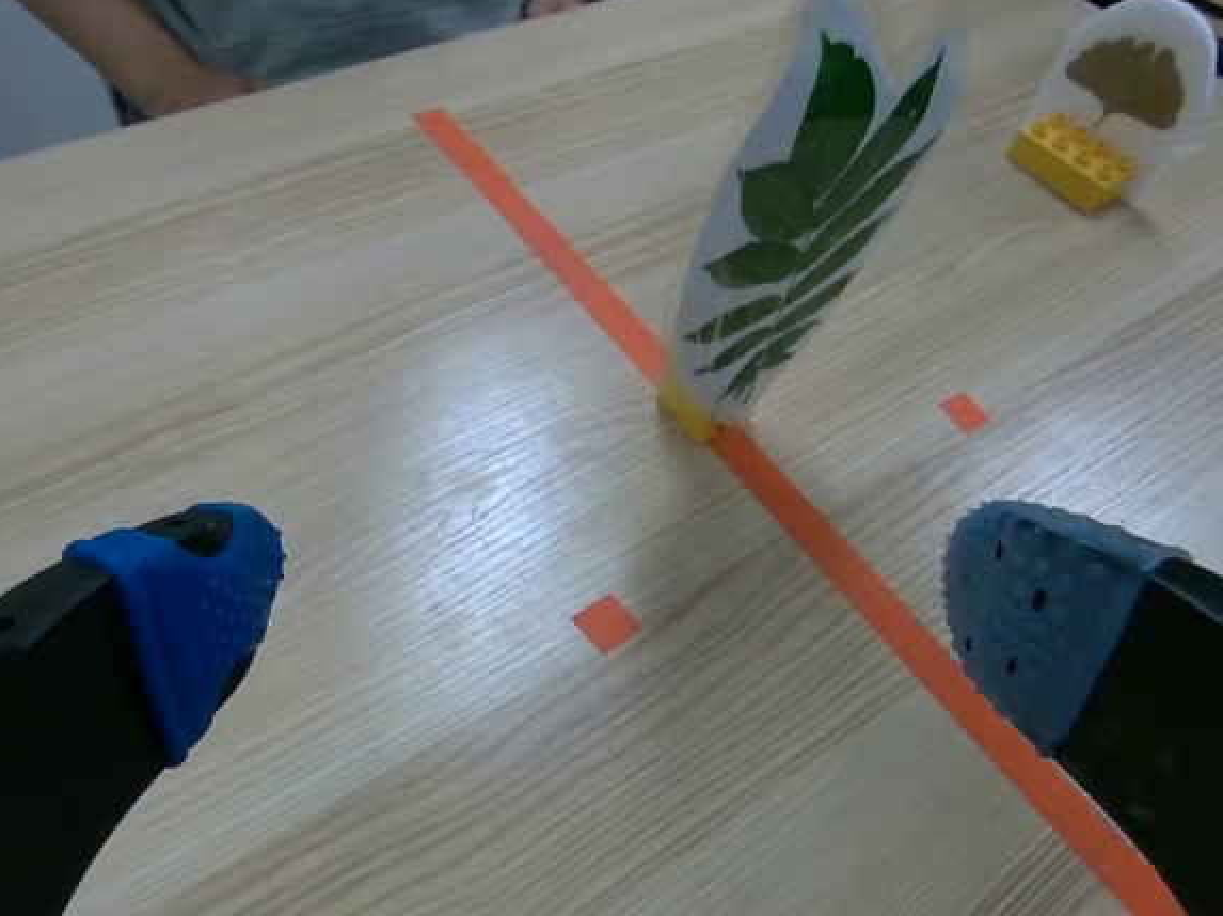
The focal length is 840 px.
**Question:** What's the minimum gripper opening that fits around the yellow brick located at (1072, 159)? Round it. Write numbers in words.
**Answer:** Four centimetres

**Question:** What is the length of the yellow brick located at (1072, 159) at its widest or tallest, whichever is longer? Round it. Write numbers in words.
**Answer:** Seven centimetres

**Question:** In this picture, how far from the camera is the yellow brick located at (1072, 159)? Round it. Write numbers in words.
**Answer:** Forty-eight centimetres

